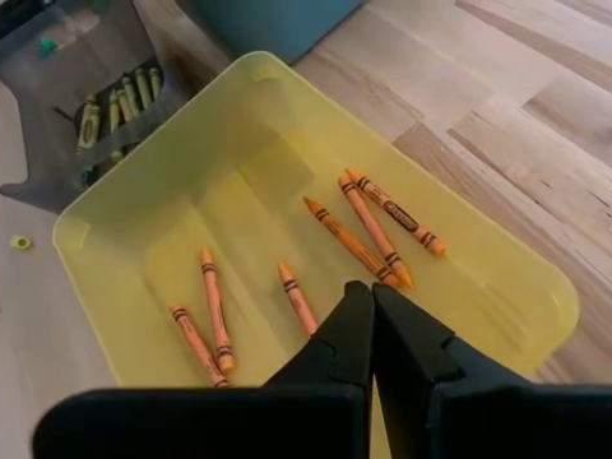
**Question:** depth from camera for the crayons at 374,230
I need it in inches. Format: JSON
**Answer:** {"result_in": 10.3}

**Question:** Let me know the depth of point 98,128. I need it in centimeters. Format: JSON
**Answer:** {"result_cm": 41.1}

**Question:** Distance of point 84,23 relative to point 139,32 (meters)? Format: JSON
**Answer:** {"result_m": 0.048}

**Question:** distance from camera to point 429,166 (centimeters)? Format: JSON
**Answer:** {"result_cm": 27.7}

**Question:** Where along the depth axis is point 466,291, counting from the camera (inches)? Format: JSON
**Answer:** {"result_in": 9.2}

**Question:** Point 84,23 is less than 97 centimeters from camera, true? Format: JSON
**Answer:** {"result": true}

